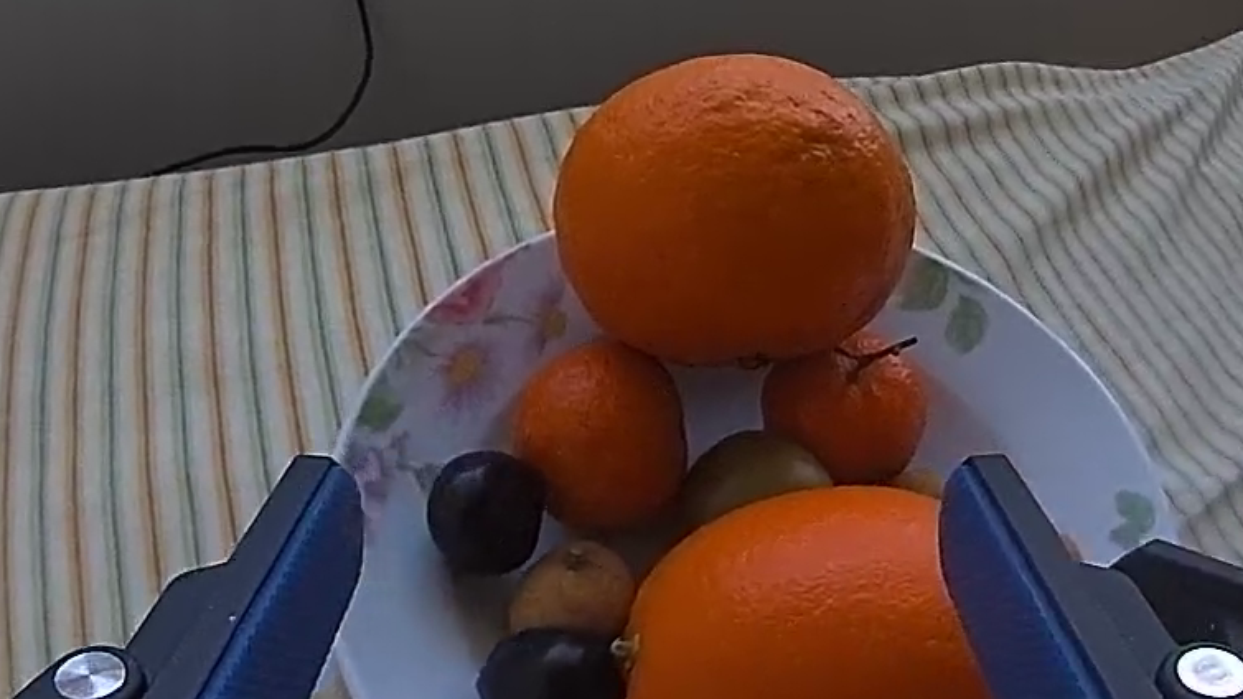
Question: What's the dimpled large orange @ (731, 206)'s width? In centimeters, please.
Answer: Approx. 6.9 cm

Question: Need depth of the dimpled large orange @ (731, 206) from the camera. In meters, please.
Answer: Approx. 0.178 m

